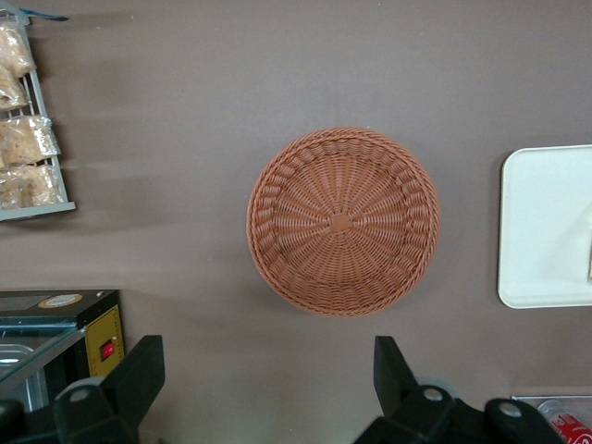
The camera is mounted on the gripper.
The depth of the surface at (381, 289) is 57.8 cm.
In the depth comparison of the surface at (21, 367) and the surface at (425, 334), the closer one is the surface at (21, 367).
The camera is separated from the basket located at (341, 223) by 59.1 cm.
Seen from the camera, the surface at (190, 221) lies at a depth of 61.2 cm.
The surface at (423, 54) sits 55.2 cm from the camera.
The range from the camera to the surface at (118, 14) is 56.3 cm.
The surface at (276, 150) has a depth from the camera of 58.6 cm.
